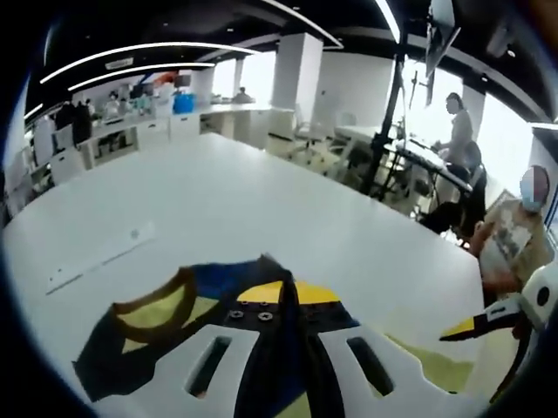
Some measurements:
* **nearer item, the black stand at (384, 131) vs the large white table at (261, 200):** The large white table
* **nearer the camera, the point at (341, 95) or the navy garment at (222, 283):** The navy garment at (222, 283)
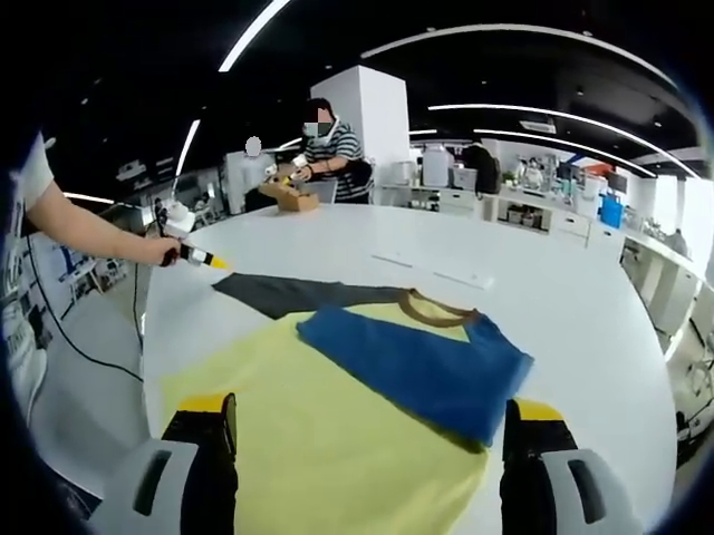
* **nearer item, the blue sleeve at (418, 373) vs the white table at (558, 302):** The blue sleeve
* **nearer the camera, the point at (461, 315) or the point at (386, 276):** The point at (461, 315)
